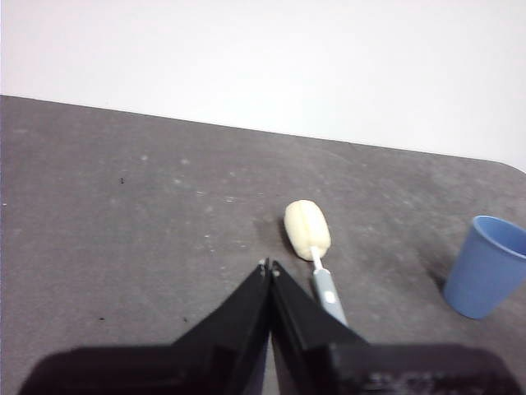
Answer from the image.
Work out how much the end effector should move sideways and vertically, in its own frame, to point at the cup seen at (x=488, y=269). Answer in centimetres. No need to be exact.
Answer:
24 right, then 15 down
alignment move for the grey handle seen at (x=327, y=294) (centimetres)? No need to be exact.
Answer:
6 right, then 17 down
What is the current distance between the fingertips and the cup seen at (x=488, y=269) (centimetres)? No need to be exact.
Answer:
38
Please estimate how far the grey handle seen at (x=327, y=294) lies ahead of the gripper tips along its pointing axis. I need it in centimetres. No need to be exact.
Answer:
23
